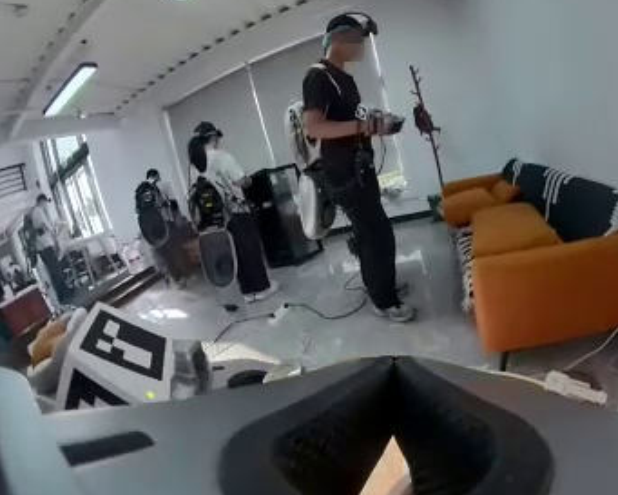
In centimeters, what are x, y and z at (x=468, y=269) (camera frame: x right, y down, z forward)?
(71.1, 11.0, 109.7)

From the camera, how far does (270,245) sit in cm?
315.6

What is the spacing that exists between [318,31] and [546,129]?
288.5 centimetres

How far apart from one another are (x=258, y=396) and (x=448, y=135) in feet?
10.31

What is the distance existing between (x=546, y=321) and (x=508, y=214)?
0.64 m

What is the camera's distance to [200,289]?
3361 mm

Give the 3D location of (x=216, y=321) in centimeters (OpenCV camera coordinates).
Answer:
(-80.6, 62.9, 242.1)

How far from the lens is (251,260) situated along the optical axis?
2582mm

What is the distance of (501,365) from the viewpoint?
0.89 metres

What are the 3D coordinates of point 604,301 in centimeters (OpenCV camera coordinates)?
(102.0, 22.8, 60.0)

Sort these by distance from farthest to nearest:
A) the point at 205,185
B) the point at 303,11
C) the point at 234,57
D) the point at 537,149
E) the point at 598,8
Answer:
the point at 234,57
the point at 303,11
the point at 205,185
the point at 537,149
the point at 598,8

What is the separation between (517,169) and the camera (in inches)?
63.56

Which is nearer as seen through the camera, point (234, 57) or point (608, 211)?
point (608, 211)

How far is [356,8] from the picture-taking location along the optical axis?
2.52 meters

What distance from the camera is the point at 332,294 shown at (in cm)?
218.9

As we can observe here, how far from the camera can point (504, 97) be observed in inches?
63.10

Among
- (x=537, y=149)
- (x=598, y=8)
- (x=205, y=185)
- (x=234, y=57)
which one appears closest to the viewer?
(x=598, y=8)

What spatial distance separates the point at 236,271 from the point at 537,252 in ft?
7.35

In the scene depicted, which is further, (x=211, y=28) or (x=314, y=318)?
(x=211, y=28)

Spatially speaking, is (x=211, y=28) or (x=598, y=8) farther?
(x=211, y=28)

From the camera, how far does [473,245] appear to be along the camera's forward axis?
3.424 feet

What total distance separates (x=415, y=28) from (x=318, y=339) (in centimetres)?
322.8

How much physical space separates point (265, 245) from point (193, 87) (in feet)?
8.66
